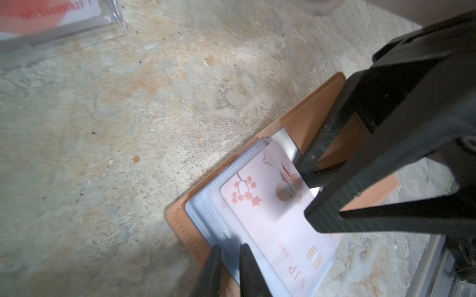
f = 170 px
hand lateral shift for the pink card near <266, 194>: right: 24 mm
the pink card near <266, 194> camera depth: 110 mm
